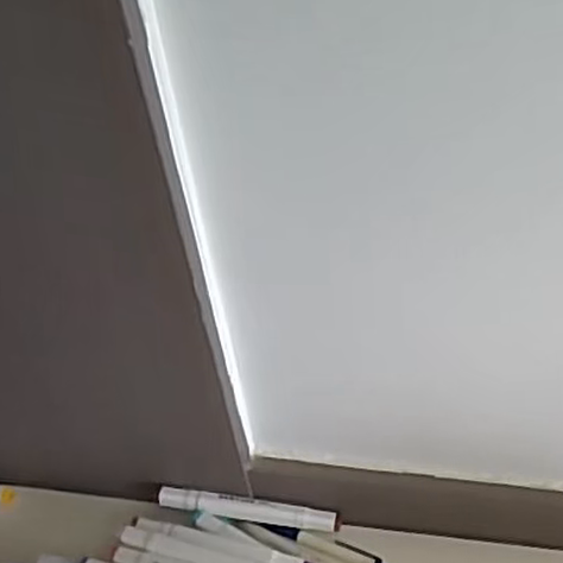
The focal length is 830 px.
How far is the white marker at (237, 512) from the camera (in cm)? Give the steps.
Edge pixels: (157, 496), (336, 524)
True span parallel to the image plane ≈ 14.5 cm
Span in pixels = √((336 − 157)² + (524 − 496)²) = 181 px
Depth = focal length × true span / span in pixels = 830 × 14.5 / 181 = 66.5 cm
